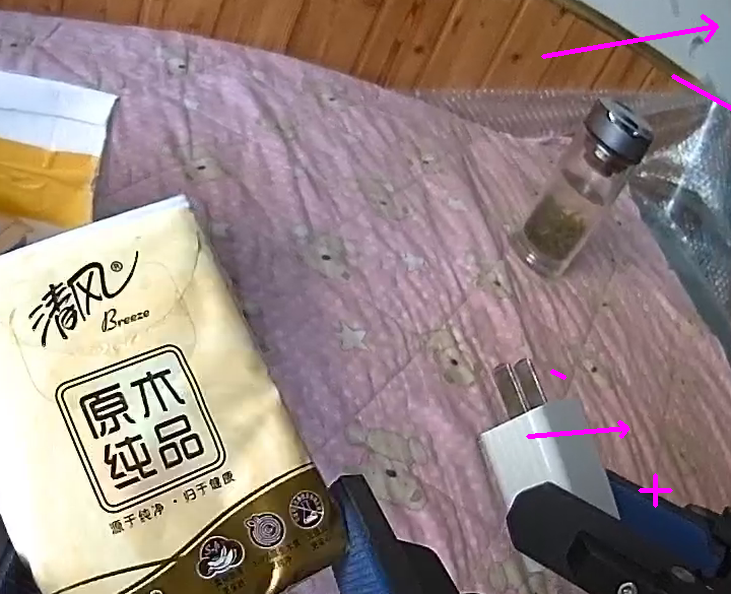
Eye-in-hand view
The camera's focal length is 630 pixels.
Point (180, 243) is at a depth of 11.0 centimetres.
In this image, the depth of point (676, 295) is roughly 78.9 centimetres.
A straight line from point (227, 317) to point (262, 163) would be 46.0 centimetres long.
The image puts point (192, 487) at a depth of 9.5 centimetres.
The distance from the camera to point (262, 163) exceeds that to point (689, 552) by 38.8 centimetres.
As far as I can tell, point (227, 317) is 10.9 centimetres from the camera.
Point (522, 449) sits 16.1 centimetres from the camera.
